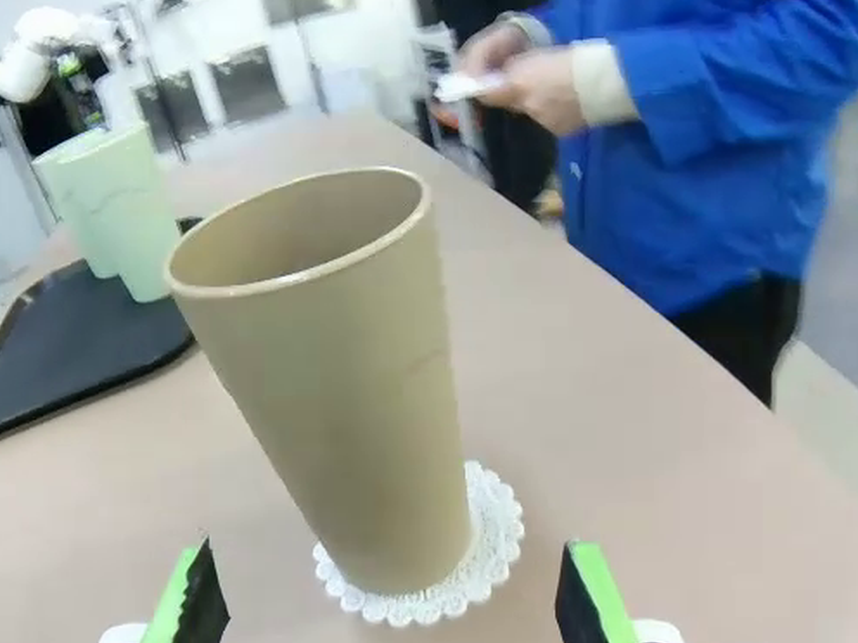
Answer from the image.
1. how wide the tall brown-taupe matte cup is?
Approximately 2.8 in.
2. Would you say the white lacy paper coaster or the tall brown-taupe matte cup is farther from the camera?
The white lacy paper coaster.
